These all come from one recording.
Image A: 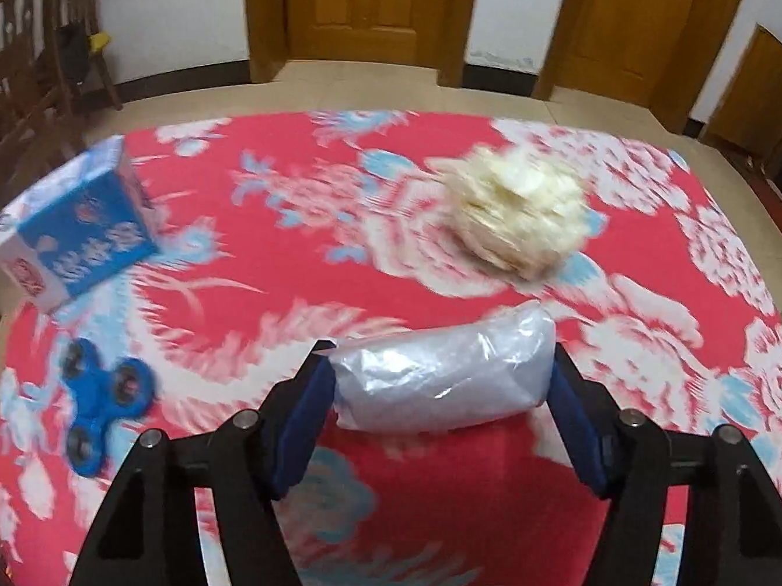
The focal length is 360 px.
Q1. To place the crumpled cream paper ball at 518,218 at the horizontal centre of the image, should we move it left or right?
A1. Left.

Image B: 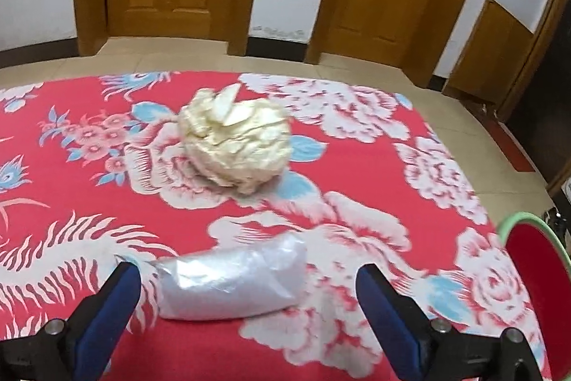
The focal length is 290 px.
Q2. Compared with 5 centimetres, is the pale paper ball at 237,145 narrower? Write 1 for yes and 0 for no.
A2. 0

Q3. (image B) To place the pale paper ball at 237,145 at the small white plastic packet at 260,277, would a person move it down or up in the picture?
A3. Down.

